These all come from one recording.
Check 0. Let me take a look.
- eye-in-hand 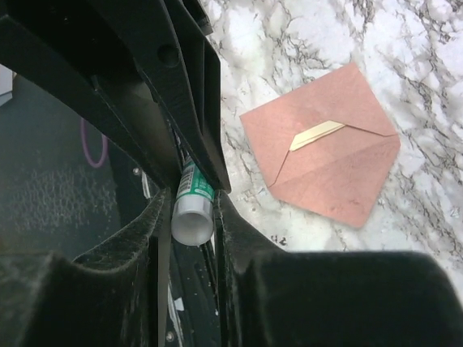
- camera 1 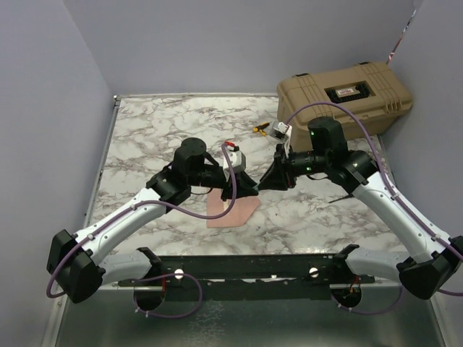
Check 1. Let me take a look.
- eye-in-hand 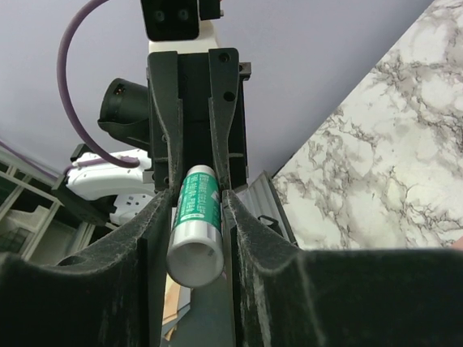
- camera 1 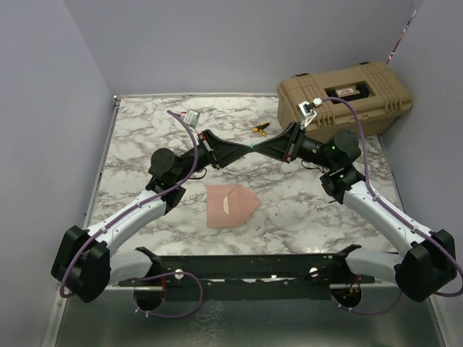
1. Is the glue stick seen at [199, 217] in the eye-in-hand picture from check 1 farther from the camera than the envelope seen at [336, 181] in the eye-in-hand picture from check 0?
No
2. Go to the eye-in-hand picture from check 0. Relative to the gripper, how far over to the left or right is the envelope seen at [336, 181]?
Right by 6.2 in
